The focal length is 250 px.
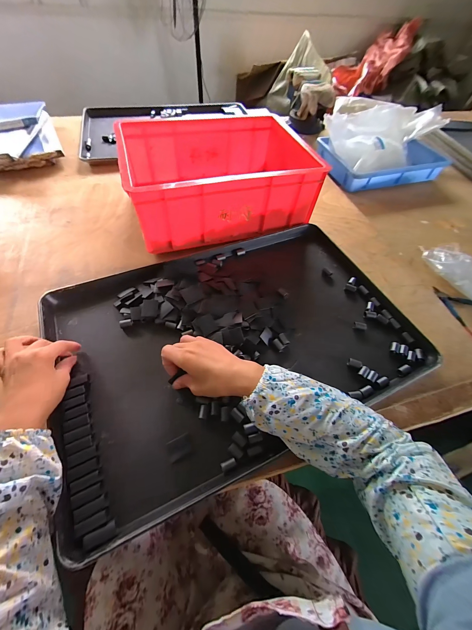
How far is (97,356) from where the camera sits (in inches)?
16.58

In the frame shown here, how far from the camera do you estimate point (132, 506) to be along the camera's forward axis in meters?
0.314

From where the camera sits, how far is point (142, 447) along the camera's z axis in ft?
1.152

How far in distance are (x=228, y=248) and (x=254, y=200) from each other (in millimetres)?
110

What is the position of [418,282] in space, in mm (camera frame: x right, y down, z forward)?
(424, -75, 591)

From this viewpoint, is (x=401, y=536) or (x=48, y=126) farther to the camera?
(x=48, y=126)

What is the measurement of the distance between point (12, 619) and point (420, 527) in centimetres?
36.6

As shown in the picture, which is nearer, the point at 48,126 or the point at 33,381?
the point at 33,381

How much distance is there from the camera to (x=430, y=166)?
819 millimetres

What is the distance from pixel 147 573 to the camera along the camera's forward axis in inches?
15.76

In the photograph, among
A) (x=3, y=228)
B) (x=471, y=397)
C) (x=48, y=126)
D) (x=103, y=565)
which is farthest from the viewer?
(x=48, y=126)

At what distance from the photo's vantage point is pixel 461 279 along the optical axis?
23.41 inches

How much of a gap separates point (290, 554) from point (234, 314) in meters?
0.404

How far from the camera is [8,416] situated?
0.927ft

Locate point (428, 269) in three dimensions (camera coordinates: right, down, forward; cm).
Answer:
(46.7, -11.1, 61.6)

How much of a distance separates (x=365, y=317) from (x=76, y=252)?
61.3 centimetres

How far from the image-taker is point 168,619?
376 mm

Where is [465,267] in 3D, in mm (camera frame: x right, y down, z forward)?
(517, -108, 575)

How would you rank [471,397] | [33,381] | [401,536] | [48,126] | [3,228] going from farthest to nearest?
[48,126]
[3,228]
[471,397]
[33,381]
[401,536]

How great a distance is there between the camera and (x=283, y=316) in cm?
48.2

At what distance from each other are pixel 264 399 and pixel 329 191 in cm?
68.2

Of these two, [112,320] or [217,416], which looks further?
[112,320]

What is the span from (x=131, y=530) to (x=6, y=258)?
0.562 meters
